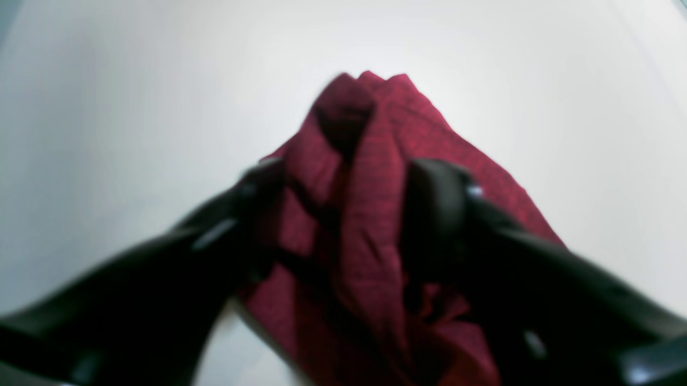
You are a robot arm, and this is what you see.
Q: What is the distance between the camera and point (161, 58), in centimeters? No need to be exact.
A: Along the camera's viewing axis, point (161, 58) is 14 cm out.
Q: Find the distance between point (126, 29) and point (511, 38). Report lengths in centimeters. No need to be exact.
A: From point (126, 29) to point (511, 38) it is 22 cm.
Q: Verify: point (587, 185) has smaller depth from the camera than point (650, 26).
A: yep
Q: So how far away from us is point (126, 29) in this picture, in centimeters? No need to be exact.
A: Relative to the camera, point (126, 29) sits at a depth of 14 cm.
